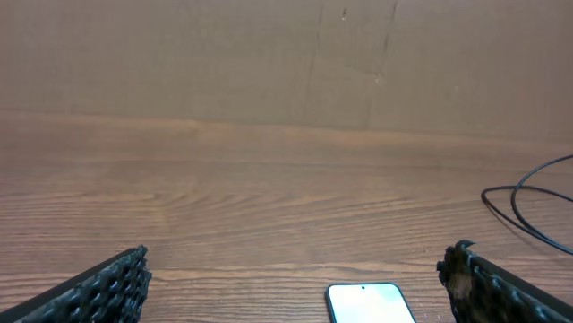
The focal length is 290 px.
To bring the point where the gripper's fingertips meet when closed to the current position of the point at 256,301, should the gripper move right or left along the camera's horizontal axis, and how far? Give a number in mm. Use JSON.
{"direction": "left", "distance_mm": 27}

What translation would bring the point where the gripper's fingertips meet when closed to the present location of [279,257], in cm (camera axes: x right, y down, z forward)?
(-0.7, 7.0, 21.9)

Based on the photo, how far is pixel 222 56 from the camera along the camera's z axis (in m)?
0.551

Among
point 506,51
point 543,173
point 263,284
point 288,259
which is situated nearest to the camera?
point 263,284

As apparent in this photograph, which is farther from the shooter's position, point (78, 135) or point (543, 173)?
point (543, 173)

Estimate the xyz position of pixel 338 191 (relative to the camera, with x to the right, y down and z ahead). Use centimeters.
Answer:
(7.7, 4.4, 43.7)

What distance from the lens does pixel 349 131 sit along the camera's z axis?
0.643 metres

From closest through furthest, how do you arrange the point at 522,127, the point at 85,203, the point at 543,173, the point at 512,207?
the point at 85,203 < the point at 512,207 < the point at 543,173 < the point at 522,127

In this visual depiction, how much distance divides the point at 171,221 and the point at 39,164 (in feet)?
0.759

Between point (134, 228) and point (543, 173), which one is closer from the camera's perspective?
point (134, 228)

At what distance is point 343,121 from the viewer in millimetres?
652

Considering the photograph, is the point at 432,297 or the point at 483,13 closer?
the point at 432,297

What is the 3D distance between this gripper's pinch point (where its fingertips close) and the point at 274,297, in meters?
0.201

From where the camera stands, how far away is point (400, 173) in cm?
50.6

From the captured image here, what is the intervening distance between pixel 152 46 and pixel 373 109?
1.522 feet

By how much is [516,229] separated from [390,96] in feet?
1.137

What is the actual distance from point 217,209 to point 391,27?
48.3 centimetres

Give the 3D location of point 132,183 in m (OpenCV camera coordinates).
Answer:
(-0.210, 0.029, 0.394)

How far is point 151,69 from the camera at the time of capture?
0.542 m

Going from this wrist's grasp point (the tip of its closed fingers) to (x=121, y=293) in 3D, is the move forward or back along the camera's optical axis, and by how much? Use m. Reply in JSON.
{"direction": "back", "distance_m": 0.018}

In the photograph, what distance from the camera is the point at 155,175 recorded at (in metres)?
0.415

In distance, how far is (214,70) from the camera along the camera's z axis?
56.0 centimetres

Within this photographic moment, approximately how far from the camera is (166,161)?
0.451 meters

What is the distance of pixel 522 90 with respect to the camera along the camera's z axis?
68.1 centimetres

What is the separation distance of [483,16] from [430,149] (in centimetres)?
28.8

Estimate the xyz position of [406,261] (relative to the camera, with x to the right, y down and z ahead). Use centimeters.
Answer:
(13.6, 11.4, 33.2)

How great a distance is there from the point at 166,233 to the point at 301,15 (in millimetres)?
441
